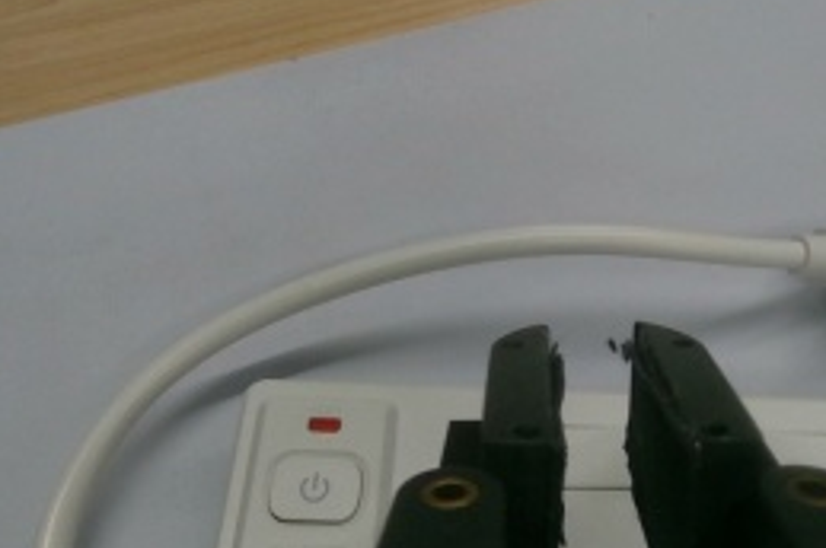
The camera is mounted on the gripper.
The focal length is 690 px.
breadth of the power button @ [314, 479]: 1.8 cm.
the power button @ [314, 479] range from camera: 14.0 cm.
